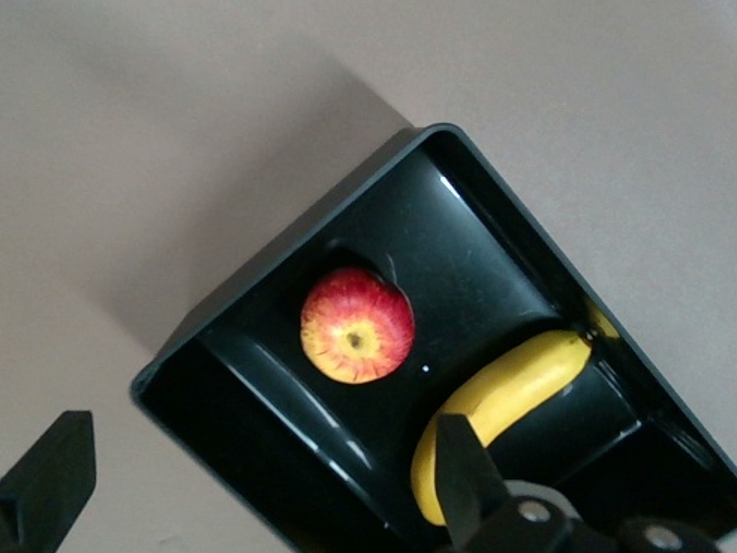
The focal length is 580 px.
Prompt: Of the banana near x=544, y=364 or the apple, which would a left-moving sweep hit last?
[1] the banana
[2] the apple
Response: 2

Prompt: If objects are stored in an array ordered by image column, with index 0 at the left, which gets index 0: the apple or the banana?
[1] the banana
[2] the apple
Response: 2

